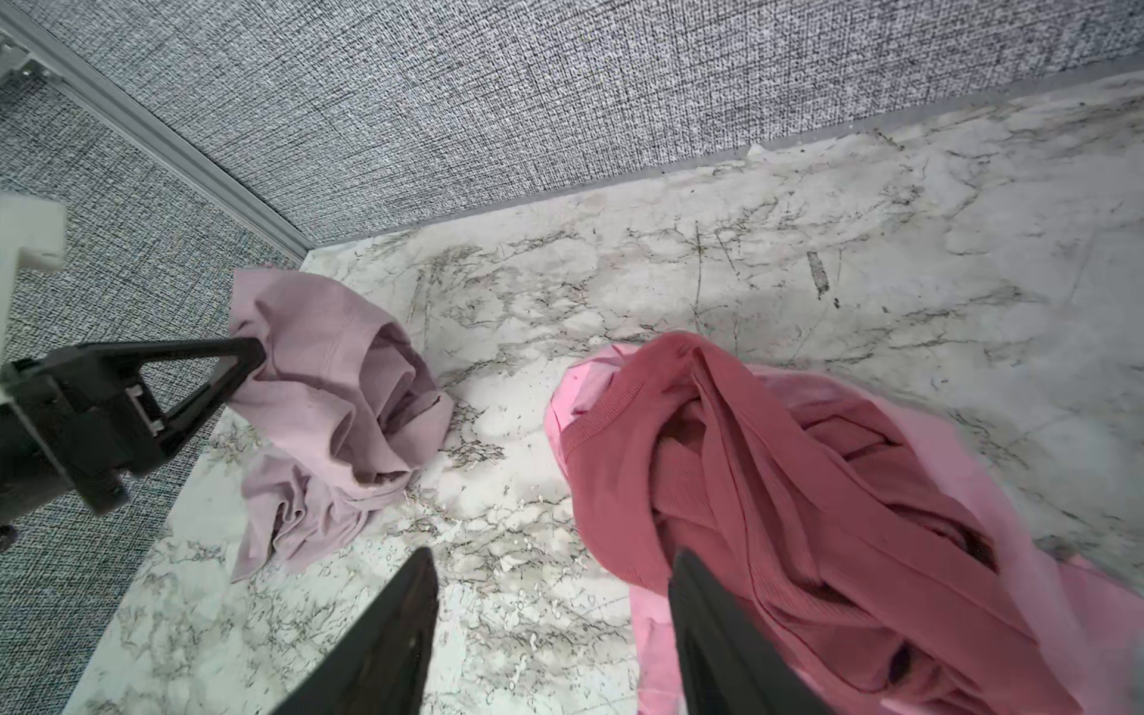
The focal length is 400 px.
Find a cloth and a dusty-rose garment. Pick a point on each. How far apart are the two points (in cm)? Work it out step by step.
Cloth: at (343, 398), depth ≈ 29.0 cm
Dusty-rose garment: at (800, 497), depth ≈ 18.2 cm
Offset across the image ≈ 26.7 cm
Depth offset = 29.0 − 18.2 = 10.8 cm
Total distance = √(offset across the image² + depth offset²) = √(26.7² + 10.8²) = 28.8 cm
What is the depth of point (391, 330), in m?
0.33
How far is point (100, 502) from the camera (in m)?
0.18
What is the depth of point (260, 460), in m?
0.46
